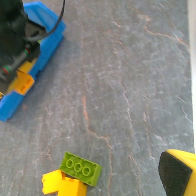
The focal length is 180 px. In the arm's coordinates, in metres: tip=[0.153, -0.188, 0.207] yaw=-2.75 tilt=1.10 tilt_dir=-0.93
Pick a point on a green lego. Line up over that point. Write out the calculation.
Green lego: at (80, 168)
Spot straight below the gripper: (141, 188)
Gap right in the image ≈ -0.083 m
Gap up in the image ≈ 0.031 m
Image right, in the arm's axes = (cos(yaw), sin(yaw)) = (cos(-2.75), sin(-2.75)) = (-0.924, -0.382)
Image up, in the arm's axes = (-sin(yaw), cos(yaw)) = (0.382, -0.924)
Move = gap right * image right + gap up * image up = -0.083 * (-0.924, -0.382) + 0.031 * (0.382, -0.924) = (0.089, 0.003) m
Goal = tip + move = (0.153, -0.188) + (0.089, 0.003) = (0.242, -0.185) m
Length of the move = sqrt(0.089^2 + 0.003^2) = 0.089 m
Lined up before moving (within 0.02 m)? 0.089 >= 0.02, so no
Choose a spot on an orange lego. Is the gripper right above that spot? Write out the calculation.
Orange lego: at (64, 187)
Spot straight below the gripper: (141, 188)
Gap right in the image ≈ -0.107 m
Gap up in the image ≈ 0.004 m
Image right, in the arm's axes = (cos(yaw), sin(yaw)) = (cos(-2.75), sin(-2.75)) = (-0.924, -0.382)
Image up, in the arm's axes = (-sin(yaw), cos(yaw)) = (0.382, -0.924)
Move = gap right * image right + gap up * image up = -0.107 * (-0.924, -0.382) + 0.004 * (0.382, -0.924) = (0.100, 0.037) m
Goal = tip + move = (0.153, -0.188) + (0.100, 0.037) = (0.253, -0.151) m
Length of the move = sqrt(0.100^2 + 0.037^2) = 0.107 m
Lined up (within 0.02 m)? 0.107 >= 0.02, so no
